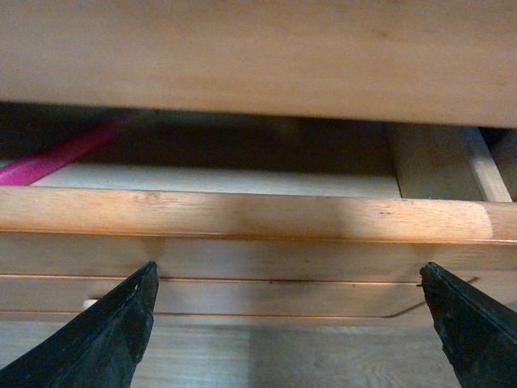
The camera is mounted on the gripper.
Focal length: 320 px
Operator: Operator question: how far should I jog the arm left/right and up/down to center on the drawer at (271, 220)?
Robot: 0.5cm to the left and 2.2cm up.
Operator: Compute the distance along the gripper's forward axis from the finger tips to the pink marker at (27, 170).
Robot: The pink marker at (27, 170): 10.2cm.
Operator: right of the claw: the pink marker at (27, 170)? Reply YES or NO.
Robot: NO
